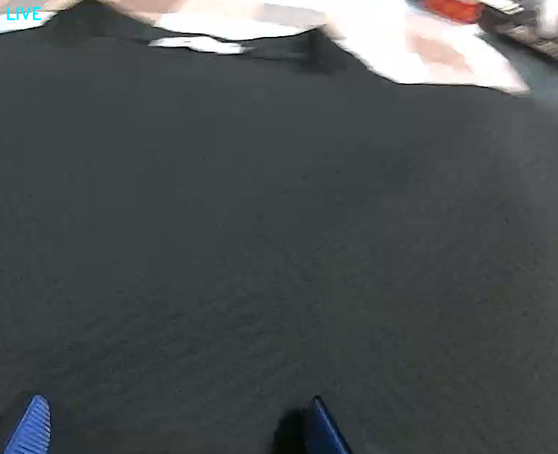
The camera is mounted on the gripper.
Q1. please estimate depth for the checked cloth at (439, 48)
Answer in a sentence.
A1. The checked cloth at (439, 48) appears at a camera distance of 14.8 inches.

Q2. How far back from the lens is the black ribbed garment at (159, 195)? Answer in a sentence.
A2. The estimated depth of the black ribbed garment at (159, 195) from the camera is 6.5 inches.

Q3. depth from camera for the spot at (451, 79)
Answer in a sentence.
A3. The spot at (451, 79) sits 13.0 inches from the camera.

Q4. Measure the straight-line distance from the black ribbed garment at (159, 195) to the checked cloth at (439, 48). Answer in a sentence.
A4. The actual distance between the black ribbed garment at (159, 195) and the checked cloth at (439, 48) is close to 12.9 inches.

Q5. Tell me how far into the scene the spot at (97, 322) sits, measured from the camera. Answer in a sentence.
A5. The camera depth at the spot at (97, 322) is 4.9 inches.

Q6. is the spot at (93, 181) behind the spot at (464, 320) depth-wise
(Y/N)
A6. Y

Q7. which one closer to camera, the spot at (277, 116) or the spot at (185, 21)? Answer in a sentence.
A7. Looking at the spot at (277, 116) and the spot at (185, 21), what sits nearer the lens is the spot at (277, 116).

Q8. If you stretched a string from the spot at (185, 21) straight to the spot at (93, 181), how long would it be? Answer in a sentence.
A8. distance from the spot at (185, 21) to the spot at (93, 181) is roughly 8.8 inches

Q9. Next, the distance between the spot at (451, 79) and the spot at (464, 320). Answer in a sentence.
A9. The distance from the spot at (451, 79) to the spot at (464, 320) is 9.9 inches.

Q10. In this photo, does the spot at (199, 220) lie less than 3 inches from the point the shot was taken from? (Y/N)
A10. N

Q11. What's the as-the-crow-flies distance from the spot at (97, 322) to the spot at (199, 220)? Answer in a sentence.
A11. The distance of the spot at (97, 322) from the spot at (199, 220) is about 2.1 inches.

